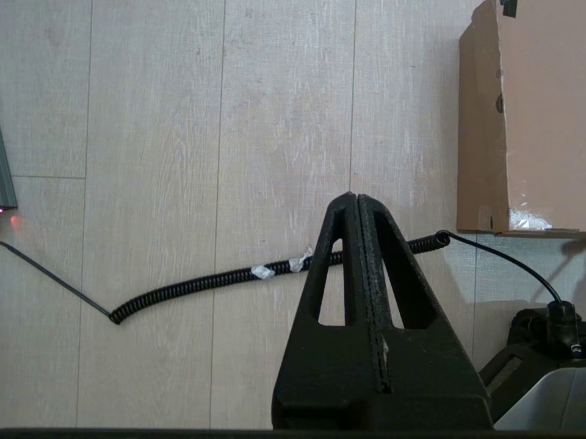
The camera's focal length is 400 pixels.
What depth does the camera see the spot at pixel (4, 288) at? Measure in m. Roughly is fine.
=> 0.63 m
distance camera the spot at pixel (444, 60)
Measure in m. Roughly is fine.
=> 0.62 m
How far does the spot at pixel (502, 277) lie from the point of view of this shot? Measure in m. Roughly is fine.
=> 0.60 m
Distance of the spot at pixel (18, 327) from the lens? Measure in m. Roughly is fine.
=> 0.63 m
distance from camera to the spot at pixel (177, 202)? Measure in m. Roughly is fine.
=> 0.62 m
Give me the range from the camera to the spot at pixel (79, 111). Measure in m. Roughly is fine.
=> 0.63 m
